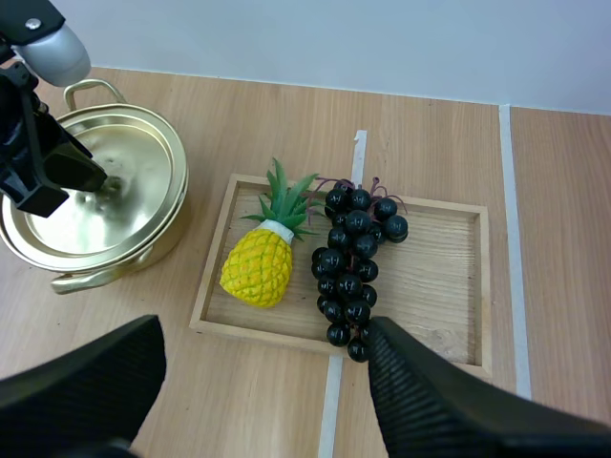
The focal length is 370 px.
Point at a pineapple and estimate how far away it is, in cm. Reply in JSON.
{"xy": [258, 267], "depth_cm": 30.1}
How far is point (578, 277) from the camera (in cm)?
35.6
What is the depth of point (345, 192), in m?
0.343
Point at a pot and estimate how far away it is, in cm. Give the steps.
Pixel: (105, 234)
Opposite edges: (51, 285), (153, 112)
Size in pixels = √((153 − 51)² + (285 − 112)²) = 201 px
Physical size ≈ 17.6 cm
Depth = focal length × physical size ÷ size in pixels = 370 × 17.6 ÷ 201 = 32.4 cm
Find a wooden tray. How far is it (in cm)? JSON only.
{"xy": [431, 285], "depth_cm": 34.9}
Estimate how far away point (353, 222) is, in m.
0.313
